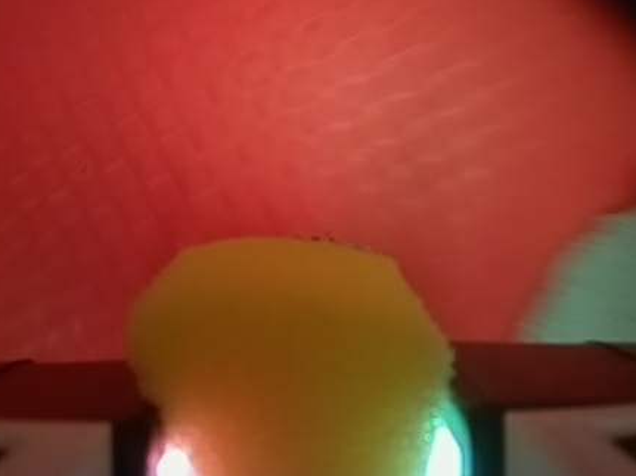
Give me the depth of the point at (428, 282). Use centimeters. Approx. 13.9 centimeters
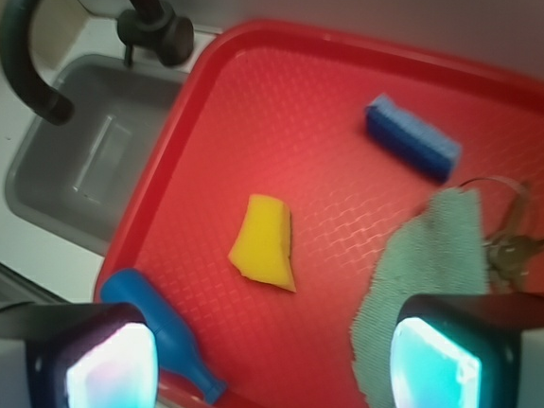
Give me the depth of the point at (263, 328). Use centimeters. Approx. 22.0 centimeters
